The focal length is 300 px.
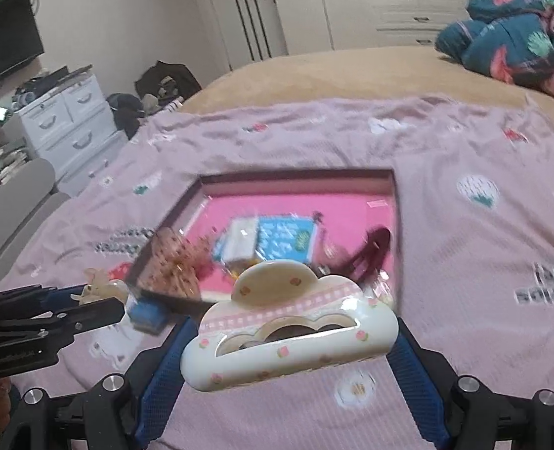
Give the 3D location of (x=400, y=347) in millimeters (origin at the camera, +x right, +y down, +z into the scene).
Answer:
(42, 42, 92)

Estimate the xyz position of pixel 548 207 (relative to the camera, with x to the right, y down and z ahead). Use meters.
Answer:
(0.356, -0.031, 0.280)

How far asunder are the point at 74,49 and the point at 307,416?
2312 mm

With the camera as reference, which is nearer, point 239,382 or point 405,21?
point 239,382

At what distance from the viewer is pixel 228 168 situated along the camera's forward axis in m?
0.54

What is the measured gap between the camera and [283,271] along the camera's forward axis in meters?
0.10

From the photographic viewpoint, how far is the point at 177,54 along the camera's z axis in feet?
8.13

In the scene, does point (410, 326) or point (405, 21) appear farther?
point (405, 21)

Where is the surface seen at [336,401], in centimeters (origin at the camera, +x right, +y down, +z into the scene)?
(4.6, 14.0, 20.8)

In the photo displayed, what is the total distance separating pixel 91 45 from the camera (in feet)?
5.16

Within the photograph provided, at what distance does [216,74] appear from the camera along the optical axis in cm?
315.6

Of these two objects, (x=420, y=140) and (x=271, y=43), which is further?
(x=271, y=43)

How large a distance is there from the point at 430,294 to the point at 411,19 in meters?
2.60

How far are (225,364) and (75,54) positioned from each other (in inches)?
89.92

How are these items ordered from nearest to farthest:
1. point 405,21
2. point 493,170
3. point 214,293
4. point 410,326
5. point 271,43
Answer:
point 410,326, point 214,293, point 493,170, point 405,21, point 271,43

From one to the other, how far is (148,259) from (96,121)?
1446 mm

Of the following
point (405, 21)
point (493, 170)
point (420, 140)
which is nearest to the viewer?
point (493, 170)

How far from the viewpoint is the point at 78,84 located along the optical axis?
1232 mm

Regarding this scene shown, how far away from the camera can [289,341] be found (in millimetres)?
95

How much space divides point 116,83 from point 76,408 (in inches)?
95.55

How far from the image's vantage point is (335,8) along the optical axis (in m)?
2.04

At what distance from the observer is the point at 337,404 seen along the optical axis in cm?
20.6

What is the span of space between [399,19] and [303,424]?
8.977 ft
